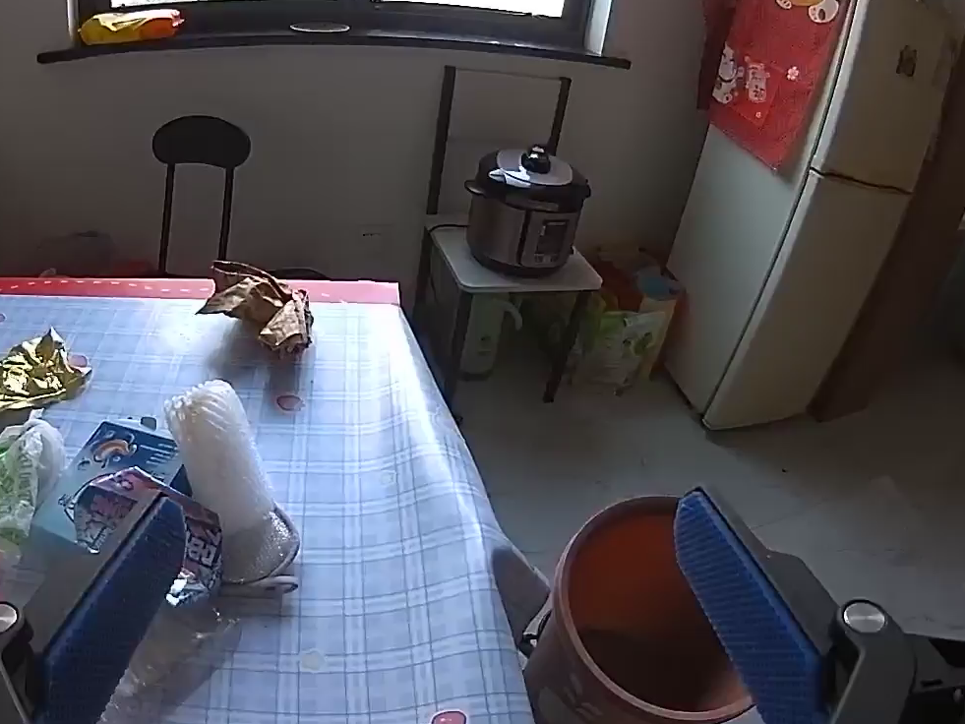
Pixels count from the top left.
**Question:** Does moving the fridge seen at (780, 256) to the image centre require increasing its x-coordinate?
**Answer:** no

**Question:** Someone facing the camera is told to glance toward the red cloth seen at (785, 25). With 12 o'clock straight ahead, should they glance nearer 3 o'clock or 9 o'clock?
**Answer:** 9 o'clock

